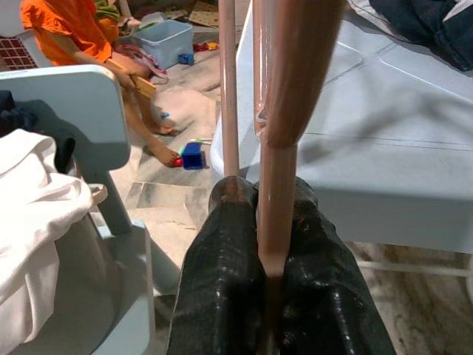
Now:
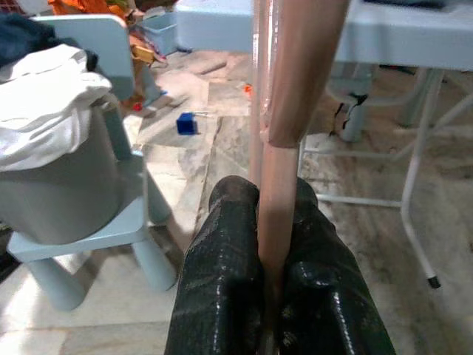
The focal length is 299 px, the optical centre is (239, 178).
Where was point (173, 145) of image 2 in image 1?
[178, 183]
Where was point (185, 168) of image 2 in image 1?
[194, 214]
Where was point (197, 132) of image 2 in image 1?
[206, 166]
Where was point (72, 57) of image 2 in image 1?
[34, 150]
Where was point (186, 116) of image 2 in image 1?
[192, 146]
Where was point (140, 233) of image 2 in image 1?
[145, 352]
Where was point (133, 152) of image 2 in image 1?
[132, 223]
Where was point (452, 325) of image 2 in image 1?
out of view
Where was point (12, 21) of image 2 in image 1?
out of view
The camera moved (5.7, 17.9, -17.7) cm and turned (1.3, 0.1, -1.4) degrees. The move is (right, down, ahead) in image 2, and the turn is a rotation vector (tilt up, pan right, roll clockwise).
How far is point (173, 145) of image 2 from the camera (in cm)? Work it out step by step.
In image 1: (178, 183)
Lens distortion: small
Without the rotation = (178, 183) rotated by (-1.3, -0.1, 1.4) degrees = (177, 188)
Disparity in y = 188 - 145 = 43 px
Pixels from centre = 188 - 178 = 10 px
Depth = (focal length * move down - pixels from centre * move ahead) / disparity = (299 * 17.9 - 10 * (-17.7)) / 43 = (5352.1 - (-177)) / 43 = 5529.1 / 43 = 128.6 cm
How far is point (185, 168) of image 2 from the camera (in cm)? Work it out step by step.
In image 1: (194, 214)
Lens distortion: small
Without the rotation = (194, 214) rotated by (-1.3, -0.1, 1.4) degrees = (192, 220)
Disparity in y = 220 - 168 = 52 px
Pixels from centre = 220 - 178 = 42 px
Depth = (focal length * move down - pixels from centre * move ahead) / disparity = (299 * 17.9 - 42 * (-17.7)) / 52 = (5352.1 - (-743.4)) / 52 = 6095.5 / 52 = 117.2 cm
